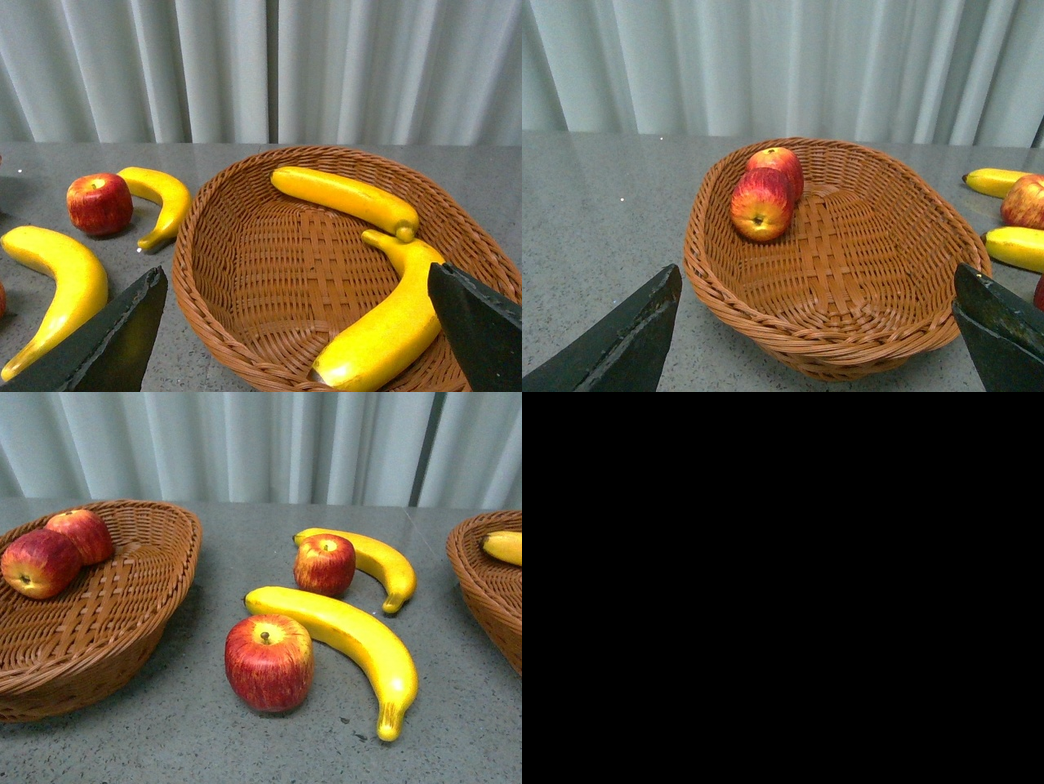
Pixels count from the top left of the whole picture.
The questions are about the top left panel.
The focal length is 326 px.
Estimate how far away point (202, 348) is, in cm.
25.7
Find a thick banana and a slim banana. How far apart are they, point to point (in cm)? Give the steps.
Thick banana: pixel (392, 327), depth ≈ 21.7 cm
Slim banana: pixel (342, 196), depth ≈ 37.1 cm
Gap across the image ≈ 9.0 cm
Depth gap = 37.1 - 21.7 = 15.4 cm
Straight-line distance = sqrt(gap across the image^2 + depth gap^2) = sqrt(9.0^2 + 15.4^2) = 17.8 cm
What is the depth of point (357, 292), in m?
0.291
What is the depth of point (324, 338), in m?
0.252
